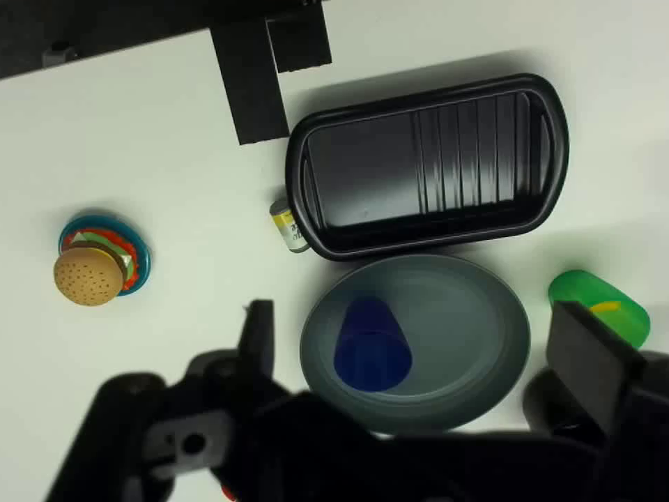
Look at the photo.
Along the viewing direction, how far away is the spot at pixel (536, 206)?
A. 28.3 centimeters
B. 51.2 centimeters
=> B
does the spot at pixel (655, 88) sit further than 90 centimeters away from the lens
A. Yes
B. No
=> B
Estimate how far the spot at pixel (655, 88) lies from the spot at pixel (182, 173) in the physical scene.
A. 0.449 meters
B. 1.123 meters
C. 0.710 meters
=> A
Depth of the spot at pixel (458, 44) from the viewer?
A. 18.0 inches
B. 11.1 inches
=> A
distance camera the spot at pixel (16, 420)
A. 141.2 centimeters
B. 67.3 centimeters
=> B
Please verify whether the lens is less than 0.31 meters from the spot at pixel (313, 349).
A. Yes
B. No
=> B
